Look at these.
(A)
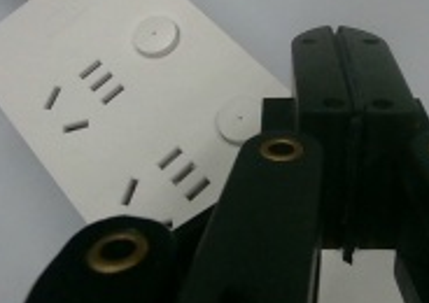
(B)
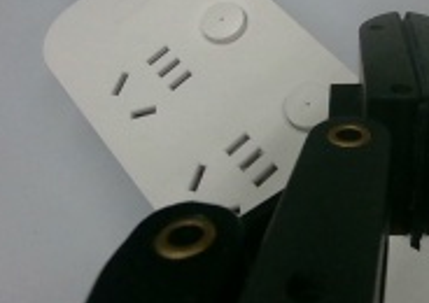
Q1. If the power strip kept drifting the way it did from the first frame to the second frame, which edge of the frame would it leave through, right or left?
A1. right

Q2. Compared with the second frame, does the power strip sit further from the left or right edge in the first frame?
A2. right

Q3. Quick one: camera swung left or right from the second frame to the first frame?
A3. right

